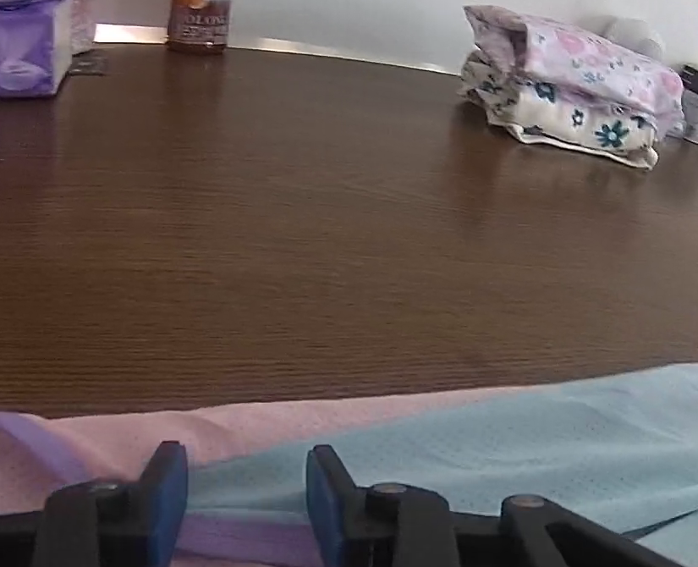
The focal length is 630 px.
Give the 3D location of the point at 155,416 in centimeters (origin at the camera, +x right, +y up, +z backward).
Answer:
(-5.8, -4.0, -18.0)

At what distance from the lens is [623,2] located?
721 mm

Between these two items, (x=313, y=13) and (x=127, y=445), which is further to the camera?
(x=313, y=13)

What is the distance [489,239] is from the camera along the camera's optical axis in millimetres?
342

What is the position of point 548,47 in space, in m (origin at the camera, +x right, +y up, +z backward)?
(0.169, 0.192, -0.475)

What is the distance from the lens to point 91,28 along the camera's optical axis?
1.776ft

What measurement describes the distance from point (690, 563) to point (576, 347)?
0.389ft

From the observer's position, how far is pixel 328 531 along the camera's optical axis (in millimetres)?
107

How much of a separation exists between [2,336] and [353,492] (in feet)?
0.503

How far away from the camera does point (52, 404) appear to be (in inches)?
7.08

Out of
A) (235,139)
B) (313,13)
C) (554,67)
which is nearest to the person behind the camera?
(235,139)

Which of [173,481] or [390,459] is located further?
[390,459]

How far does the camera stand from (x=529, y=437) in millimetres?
204

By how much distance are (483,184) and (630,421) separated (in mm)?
226

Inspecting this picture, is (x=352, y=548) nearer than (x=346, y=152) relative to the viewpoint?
Yes

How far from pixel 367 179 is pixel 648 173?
12.98 inches

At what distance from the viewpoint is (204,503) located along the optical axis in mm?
160

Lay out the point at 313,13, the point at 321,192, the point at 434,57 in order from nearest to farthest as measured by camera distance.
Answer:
the point at 321,192
the point at 313,13
the point at 434,57

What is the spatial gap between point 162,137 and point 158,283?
6.59 inches

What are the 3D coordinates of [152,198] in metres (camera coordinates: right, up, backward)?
(-0.099, 0.044, -0.308)

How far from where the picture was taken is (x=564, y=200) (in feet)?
1.387

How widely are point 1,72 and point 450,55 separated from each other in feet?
1.673

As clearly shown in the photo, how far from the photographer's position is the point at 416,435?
7.59 inches
